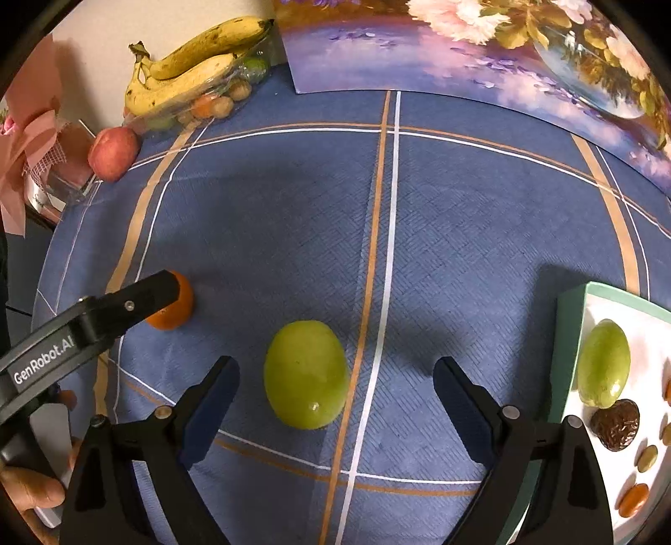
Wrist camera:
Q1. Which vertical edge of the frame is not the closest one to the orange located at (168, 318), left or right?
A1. right

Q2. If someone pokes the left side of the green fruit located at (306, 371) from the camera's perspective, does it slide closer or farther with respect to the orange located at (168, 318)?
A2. farther

